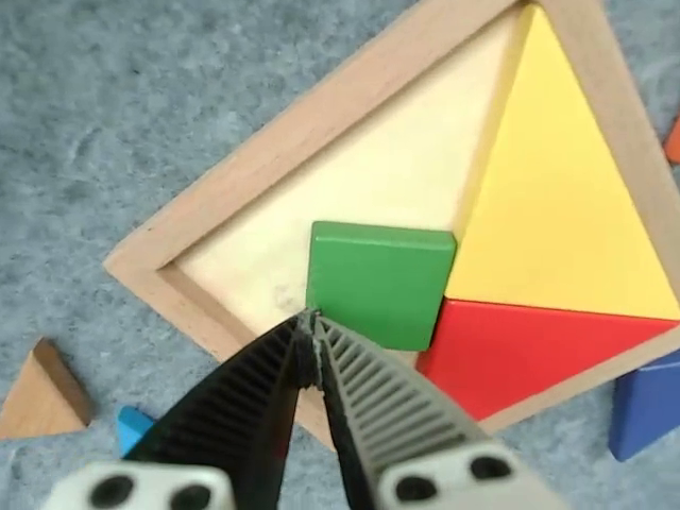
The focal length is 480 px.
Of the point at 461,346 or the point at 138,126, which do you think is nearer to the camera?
the point at 138,126

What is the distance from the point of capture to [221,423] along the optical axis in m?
0.089

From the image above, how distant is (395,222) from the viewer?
122 millimetres

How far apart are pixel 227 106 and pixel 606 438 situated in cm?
17.1

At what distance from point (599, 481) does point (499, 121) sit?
0.162 metres

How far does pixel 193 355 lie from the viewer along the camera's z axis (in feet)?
0.484

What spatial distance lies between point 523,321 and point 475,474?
6.3cm

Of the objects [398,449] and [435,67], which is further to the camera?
[435,67]

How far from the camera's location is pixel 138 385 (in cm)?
15.4

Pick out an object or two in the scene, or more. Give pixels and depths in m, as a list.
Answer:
- yellow triangle [553,191]: 0.110 m
- tray [266,150]: 0.104 m
- red triangle [530,346]: 0.135 m
- green square [377,282]: 0.121 m

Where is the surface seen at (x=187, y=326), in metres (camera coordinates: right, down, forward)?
(-0.041, 0.019, 0.129)

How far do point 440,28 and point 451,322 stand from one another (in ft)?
0.239

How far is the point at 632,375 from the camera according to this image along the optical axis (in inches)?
5.78

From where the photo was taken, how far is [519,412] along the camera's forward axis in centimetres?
15.3

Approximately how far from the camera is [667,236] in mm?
119

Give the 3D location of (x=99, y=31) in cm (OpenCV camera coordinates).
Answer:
(-5.0, -4.6, 9.9)

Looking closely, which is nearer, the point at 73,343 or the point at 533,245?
the point at 533,245

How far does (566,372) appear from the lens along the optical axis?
141mm
